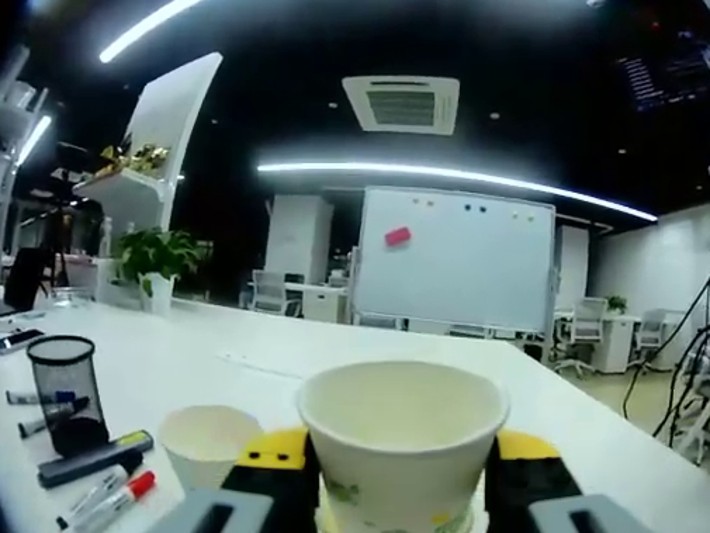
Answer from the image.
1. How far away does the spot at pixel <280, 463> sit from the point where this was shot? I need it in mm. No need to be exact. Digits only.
75
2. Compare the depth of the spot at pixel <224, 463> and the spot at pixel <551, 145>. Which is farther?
spot at pixel <551, 145>
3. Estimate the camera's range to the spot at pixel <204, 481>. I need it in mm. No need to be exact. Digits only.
116
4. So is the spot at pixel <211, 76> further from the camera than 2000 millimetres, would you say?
no
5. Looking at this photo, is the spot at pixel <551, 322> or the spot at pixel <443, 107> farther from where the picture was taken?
spot at pixel <443, 107>
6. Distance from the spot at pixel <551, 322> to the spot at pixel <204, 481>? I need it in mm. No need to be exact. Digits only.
1376
